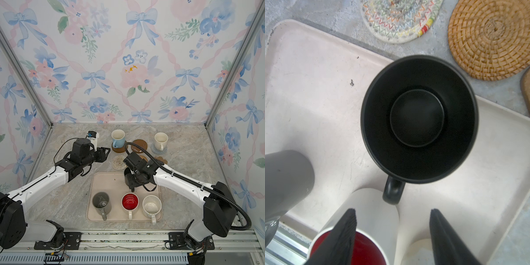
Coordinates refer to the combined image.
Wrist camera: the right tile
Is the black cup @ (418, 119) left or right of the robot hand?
right
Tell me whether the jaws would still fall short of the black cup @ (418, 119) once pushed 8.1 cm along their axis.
yes
